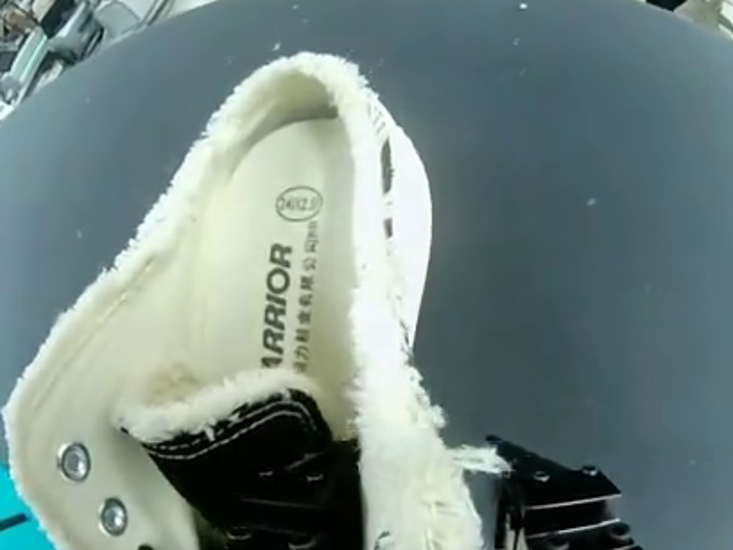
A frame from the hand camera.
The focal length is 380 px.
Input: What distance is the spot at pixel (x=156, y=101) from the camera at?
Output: Estimated at 18.4 centimetres.
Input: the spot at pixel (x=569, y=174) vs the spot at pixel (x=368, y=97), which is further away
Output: The spot at pixel (x=569, y=174) is the more distant one.
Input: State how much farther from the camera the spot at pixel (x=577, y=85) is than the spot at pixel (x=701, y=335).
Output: The spot at pixel (x=577, y=85) is farther by 2.6 centimetres.
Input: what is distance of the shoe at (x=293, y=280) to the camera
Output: Its depth is about 10.9 centimetres.
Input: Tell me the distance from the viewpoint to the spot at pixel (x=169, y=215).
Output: The spot at pixel (x=169, y=215) sits about 9.5 centimetres away.
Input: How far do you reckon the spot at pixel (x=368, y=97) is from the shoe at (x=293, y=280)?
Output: Approximately 5.6 centimetres.
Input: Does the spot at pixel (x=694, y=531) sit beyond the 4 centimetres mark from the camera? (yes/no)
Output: yes
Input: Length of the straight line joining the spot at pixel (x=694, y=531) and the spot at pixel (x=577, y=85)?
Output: The distance is about 21.3 centimetres.
